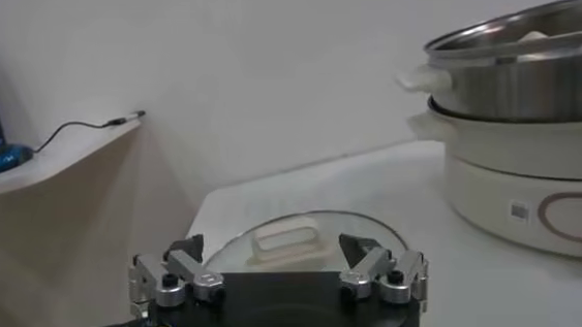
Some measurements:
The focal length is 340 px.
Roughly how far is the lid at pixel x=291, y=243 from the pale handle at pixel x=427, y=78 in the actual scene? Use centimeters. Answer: 24.9cm
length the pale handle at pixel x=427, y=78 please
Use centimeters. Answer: 6.4cm
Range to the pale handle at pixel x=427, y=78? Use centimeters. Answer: 37.7cm
